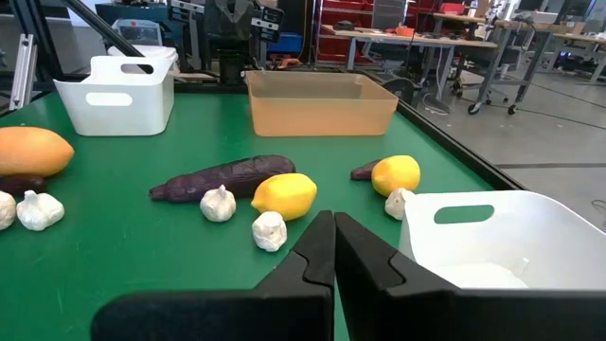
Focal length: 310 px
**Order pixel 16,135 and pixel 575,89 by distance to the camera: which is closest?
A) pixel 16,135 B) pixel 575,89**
A

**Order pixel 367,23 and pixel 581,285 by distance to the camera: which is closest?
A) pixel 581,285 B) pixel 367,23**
A

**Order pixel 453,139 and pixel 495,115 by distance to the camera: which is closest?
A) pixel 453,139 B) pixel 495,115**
A

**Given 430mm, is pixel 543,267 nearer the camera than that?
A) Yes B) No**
A

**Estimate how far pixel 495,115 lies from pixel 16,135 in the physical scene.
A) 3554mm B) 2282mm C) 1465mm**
A

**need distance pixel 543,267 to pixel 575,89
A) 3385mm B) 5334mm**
B

